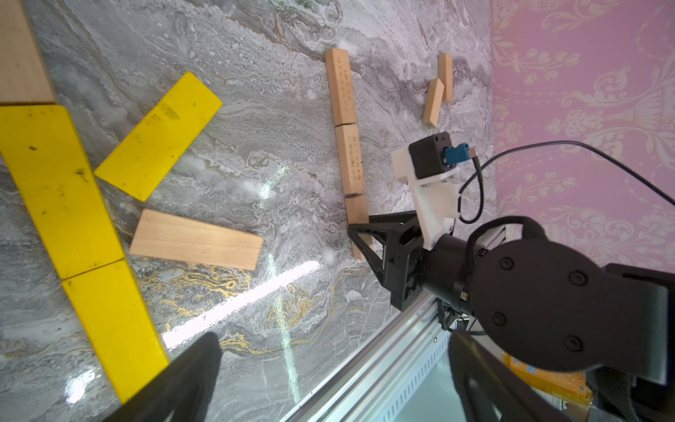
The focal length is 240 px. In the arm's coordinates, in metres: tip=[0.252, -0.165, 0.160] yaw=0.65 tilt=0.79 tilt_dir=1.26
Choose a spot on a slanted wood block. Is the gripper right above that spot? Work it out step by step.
Slanted wood block: at (345, 132)
Where the gripper would land: (232, 265)
Error right in the image ≈ 0.128 m
Error up in the image ≈ 0.122 m
Image right, in the arm's axes = (cos(yaw), sin(yaw)) = (cos(0.65), sin(0.65)) = (0.796, 0.605)
Image up, in the arm's axes = (-sin(yaw), cos(yaw)) = (-0.605, 0.796)
Move = error right * image right + error up * image up = 0.128 * (0.796, 0.605) + 0.122 * (-0.605, 0.796) = (0.028, 0.175) m
Target = tip + move = (0.252, -0.165) + (0.028, 0.175) = (0.280, 0.010) m
Distance to move = sqrt(0.028^2 + 0.175^2) = 0.177 m
Lined up (within 0.02 m)? 0.177 >= 0.02, so no
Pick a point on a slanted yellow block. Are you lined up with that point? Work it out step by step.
Slanted yellow block: at (141, 160)
Where the gripper would land: (232, 265)
Error right in the image ≈ -0.056 m
Error up in the image ≈ 0.077 m
Image right, in the arm's axes = (cos(yaw), sin(yaw)) = (cos(0.65), sin(0.65)) = (0.796, 0.605)
Image up, in the arm's axes = (-sin(yaw), cos(yaw)) = (-0.605, 0.796)
Move = error right * image right + error up * image up = -0.056 * (0.796, 0.605) + 0.077 * (-0.605, 0.796) = (-0.091, 0.027) m
Target = tip + move = (0.252, -0.165) + (-0.091, 0.027) = (0.161, -0.138) m
Distance to move = sqrt((-0.091)^2 + 0.027^2) = 0.095 m
Lined up (within 0.02 m)? 0.095 >= 0.02, so no
